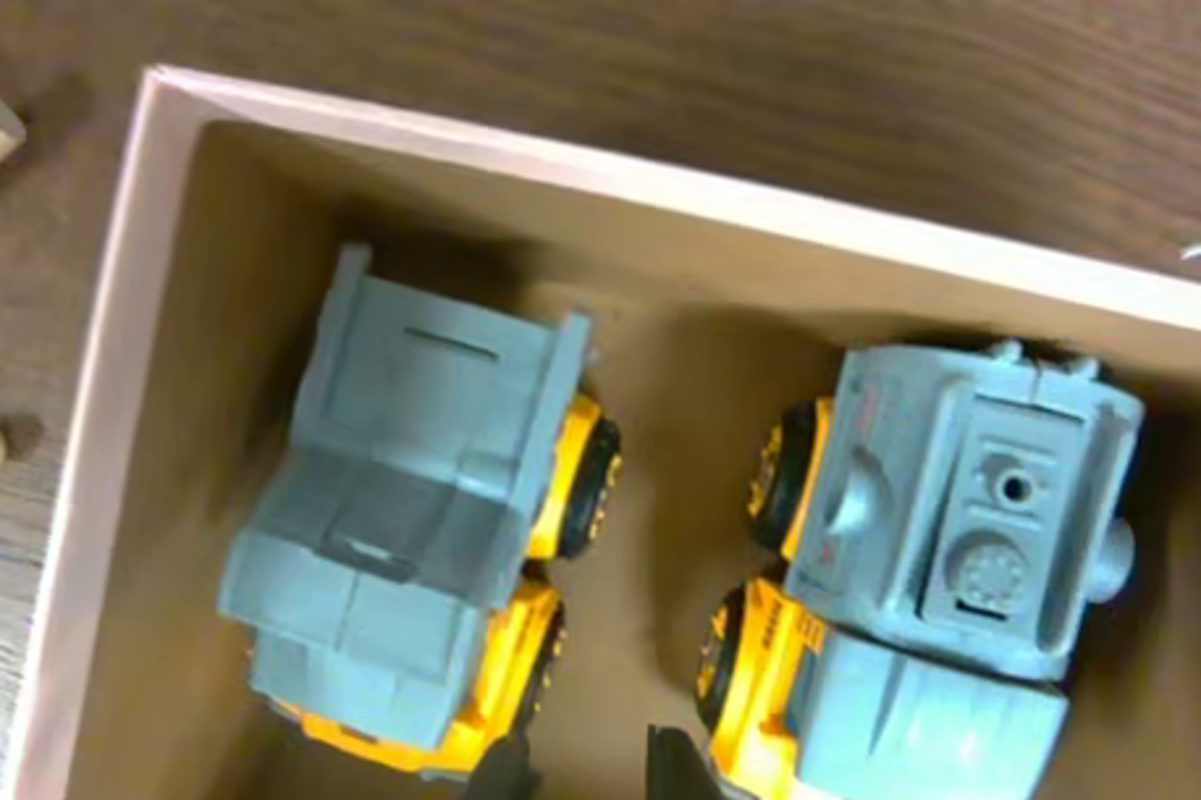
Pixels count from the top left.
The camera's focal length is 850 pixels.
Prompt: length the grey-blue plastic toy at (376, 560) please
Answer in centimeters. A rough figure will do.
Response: 8

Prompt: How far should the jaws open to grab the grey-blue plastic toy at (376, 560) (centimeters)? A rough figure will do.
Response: 5

